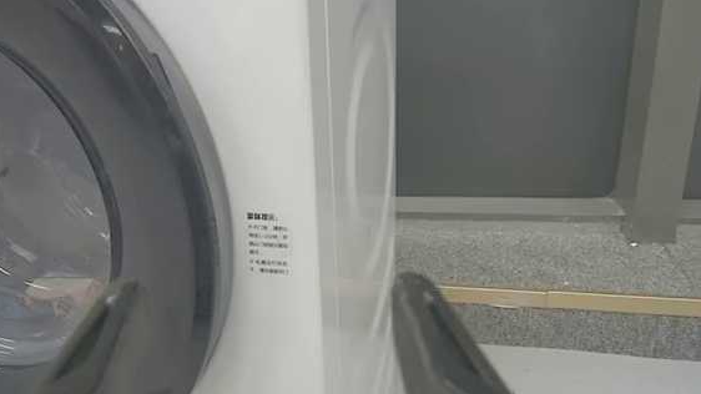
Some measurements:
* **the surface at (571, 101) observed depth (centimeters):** 122.5
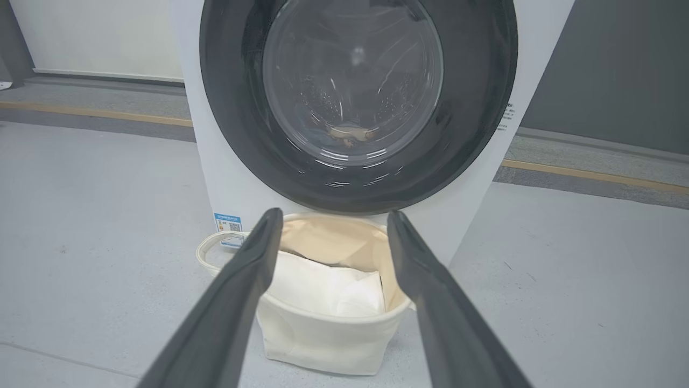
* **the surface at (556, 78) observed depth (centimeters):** 119.7
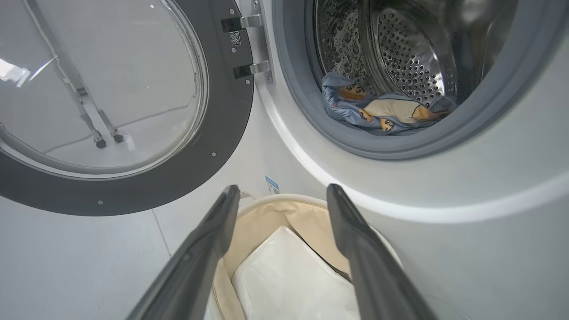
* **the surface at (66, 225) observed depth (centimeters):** 74.2
